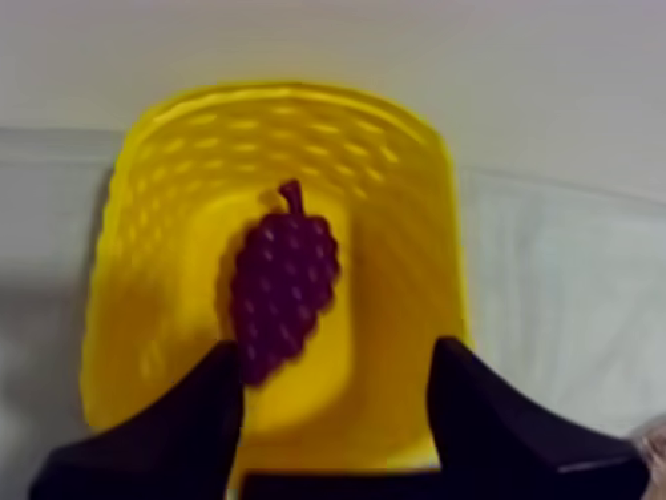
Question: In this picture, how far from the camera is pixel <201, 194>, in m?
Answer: roughly 0.358 m

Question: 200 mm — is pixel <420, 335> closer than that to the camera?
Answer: no

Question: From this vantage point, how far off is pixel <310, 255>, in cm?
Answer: roughly 35.2 cm

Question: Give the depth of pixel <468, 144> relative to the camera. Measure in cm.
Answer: roughly 39.8 cm

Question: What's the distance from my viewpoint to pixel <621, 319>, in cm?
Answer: roughly 39.2 cm

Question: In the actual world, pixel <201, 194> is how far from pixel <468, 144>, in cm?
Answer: roughly 21.2 cm

